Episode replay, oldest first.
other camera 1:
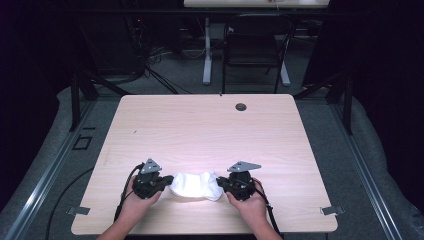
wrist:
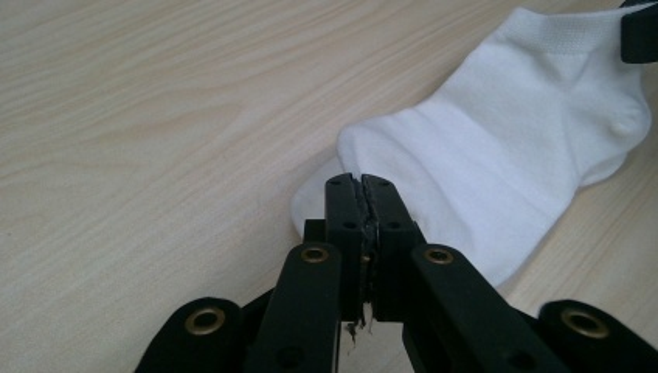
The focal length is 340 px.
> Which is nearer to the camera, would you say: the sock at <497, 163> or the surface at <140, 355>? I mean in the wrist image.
The surface at <140, 355>
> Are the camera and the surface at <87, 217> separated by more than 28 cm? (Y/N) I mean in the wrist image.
N
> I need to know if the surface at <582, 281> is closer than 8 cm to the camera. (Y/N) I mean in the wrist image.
N
